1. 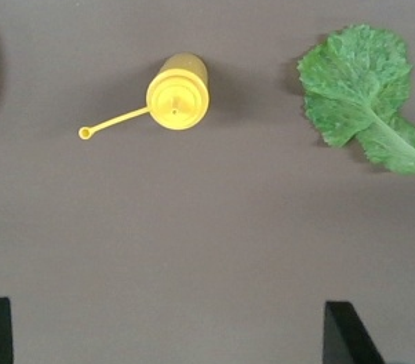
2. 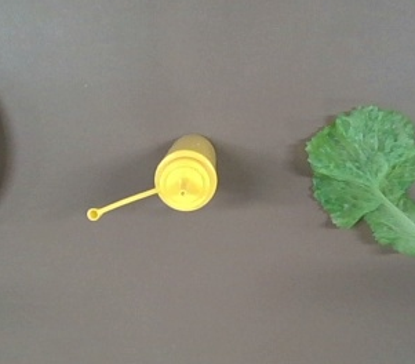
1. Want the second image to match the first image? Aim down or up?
Down.
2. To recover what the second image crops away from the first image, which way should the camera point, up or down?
Down.
